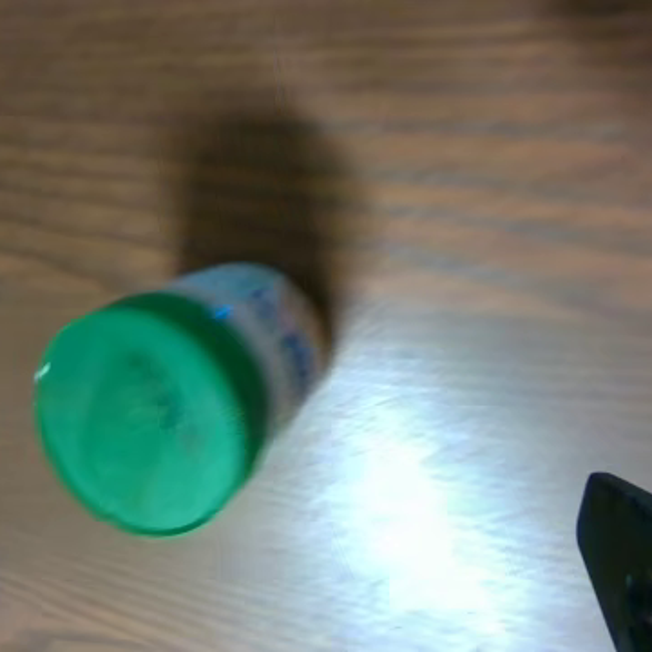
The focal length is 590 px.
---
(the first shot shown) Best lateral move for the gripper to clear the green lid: right.
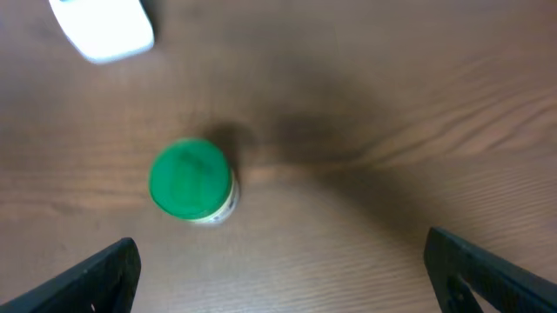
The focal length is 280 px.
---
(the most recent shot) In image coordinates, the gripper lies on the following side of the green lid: right.
